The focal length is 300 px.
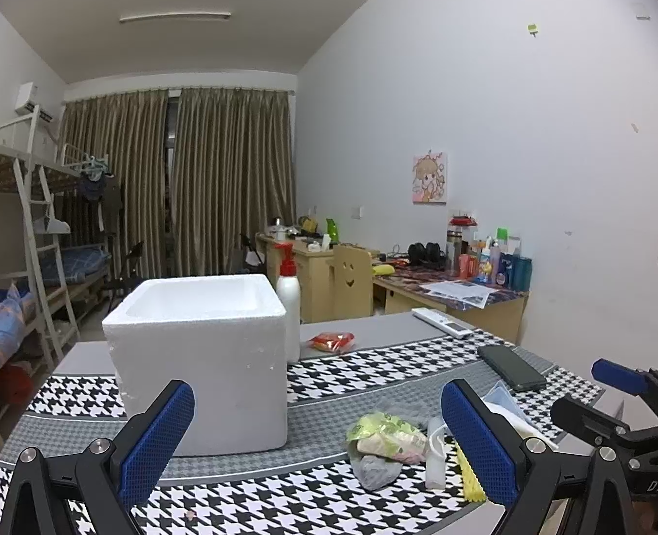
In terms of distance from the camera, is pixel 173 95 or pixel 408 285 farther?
pixel 173 95

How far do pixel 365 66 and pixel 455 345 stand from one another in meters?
2.56

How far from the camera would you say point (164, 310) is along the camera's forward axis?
14.24 inches

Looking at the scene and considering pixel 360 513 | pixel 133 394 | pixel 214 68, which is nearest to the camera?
pixel 360 513

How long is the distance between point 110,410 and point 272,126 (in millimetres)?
4116

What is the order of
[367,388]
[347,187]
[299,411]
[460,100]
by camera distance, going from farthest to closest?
1. [347,187]
2. [460,100]
3. [367,388]
4. [299,411]

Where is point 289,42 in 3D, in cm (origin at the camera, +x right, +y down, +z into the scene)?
(-44.6, -276.5, 288.7)

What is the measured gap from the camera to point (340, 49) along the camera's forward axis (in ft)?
8.45

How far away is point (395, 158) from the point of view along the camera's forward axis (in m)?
2.00

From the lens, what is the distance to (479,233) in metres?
1.40

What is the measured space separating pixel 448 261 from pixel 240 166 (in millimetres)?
3165

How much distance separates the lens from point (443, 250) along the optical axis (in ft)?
5.41

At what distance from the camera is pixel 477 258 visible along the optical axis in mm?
1309

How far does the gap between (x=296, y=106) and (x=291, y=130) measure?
0.38 m

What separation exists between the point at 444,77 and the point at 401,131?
0.54 meters

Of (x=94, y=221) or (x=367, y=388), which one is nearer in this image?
(x=367, y=388)

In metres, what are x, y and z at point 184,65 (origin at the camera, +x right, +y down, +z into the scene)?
(-1.881, -2.788, 3.032)

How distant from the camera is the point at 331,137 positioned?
2919 millimetres

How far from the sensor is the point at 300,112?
3.73 meters

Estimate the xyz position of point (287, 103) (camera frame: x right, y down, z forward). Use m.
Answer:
(-0.562, -2.360, 3.802)

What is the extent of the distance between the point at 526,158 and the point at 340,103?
210.3 centimetres

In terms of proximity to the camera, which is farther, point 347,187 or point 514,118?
point 347,187

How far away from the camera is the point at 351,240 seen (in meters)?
2.66
